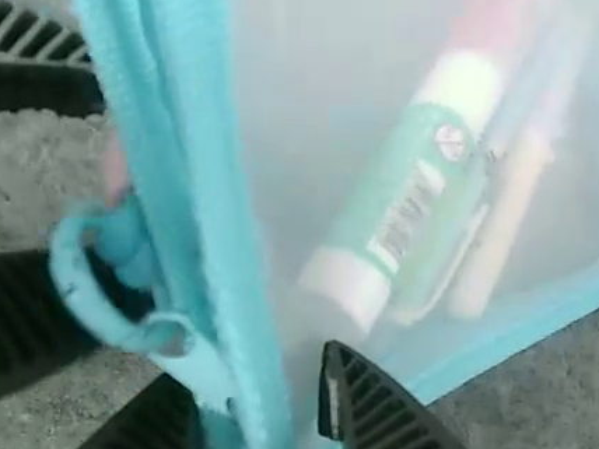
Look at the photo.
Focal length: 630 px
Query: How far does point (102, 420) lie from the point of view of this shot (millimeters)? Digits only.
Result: 205
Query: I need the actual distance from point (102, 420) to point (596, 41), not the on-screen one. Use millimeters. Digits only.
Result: 218
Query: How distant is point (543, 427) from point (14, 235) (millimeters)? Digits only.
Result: 194
